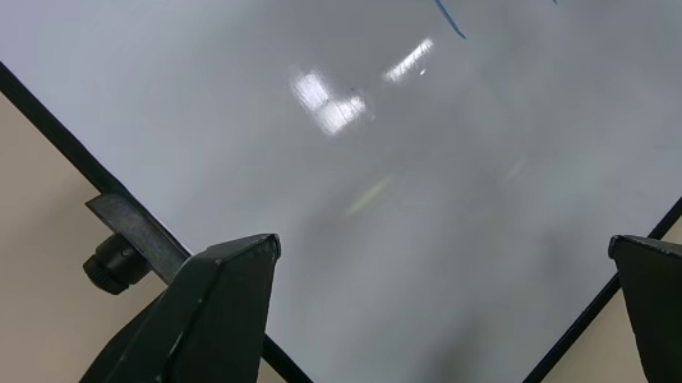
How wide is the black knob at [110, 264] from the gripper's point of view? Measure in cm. 1.4
